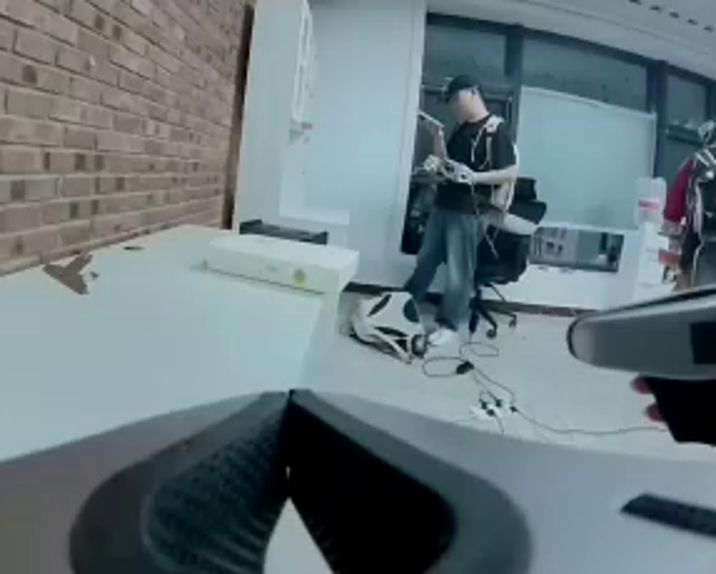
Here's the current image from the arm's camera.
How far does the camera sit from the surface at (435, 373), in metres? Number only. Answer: 2.181
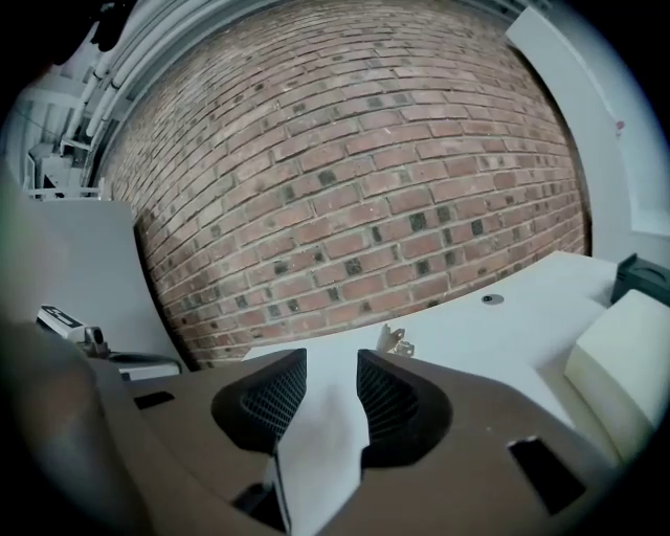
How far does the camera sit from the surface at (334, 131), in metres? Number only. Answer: 0.327
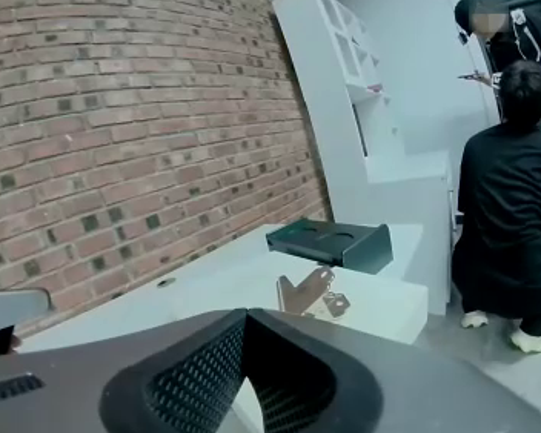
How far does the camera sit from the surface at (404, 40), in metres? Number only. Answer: 1.590
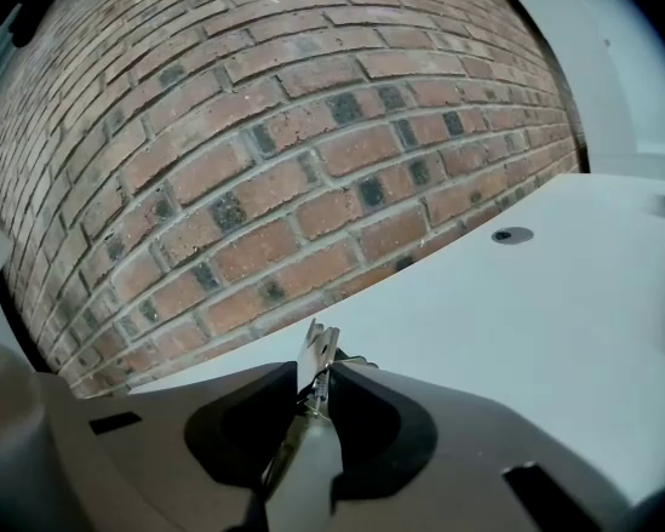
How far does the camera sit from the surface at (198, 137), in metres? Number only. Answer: 0.166
